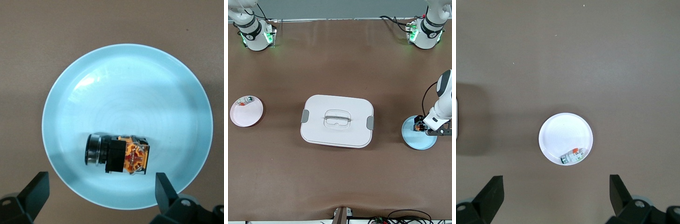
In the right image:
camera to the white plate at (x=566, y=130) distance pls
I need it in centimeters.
Roughly 62.6 cm.
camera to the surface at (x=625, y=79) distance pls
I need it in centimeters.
Roughly 60.5 cm.
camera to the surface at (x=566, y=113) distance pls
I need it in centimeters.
Roughly 61.2 cm.
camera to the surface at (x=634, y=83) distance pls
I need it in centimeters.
Roughly 60.6 cm.
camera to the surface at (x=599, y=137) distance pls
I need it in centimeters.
Roughly 63.0 cm.
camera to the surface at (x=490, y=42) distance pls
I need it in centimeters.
Roughly 59.8 cm.
